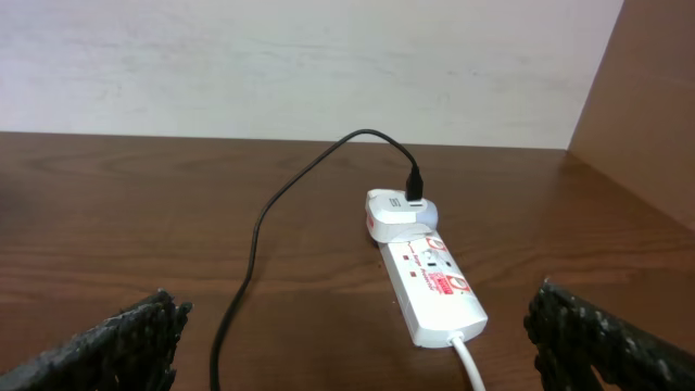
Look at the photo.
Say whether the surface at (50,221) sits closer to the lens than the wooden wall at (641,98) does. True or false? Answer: True.
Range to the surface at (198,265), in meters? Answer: 0.334 m.
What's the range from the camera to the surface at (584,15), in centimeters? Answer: 55.9 cm.
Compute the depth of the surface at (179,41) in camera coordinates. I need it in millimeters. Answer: 505 mm.
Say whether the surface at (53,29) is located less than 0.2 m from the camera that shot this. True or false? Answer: False.
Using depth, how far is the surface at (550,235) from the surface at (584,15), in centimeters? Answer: 38.4 cm.
